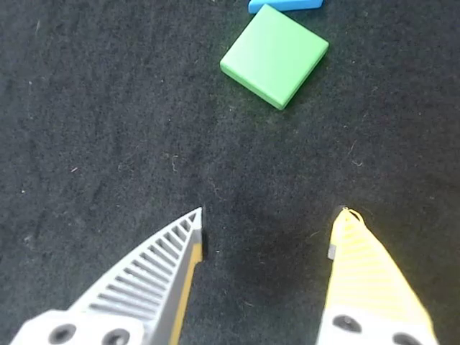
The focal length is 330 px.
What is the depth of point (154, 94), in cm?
15.9
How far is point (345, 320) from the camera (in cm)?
7.4
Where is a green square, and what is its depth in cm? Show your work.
Position in the image: (274, 54)
Opposite edges: (249, 89), (297, 23)
Span in the image = √((297 − 249)² + (89 − 23)²) = 82 px
Physical span ≈ 3.6 cm
Depth = focal length × physical span ÷ span in the image = 330 × 3.6 ÷ 82 = 14.5 cm
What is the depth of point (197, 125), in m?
0.154
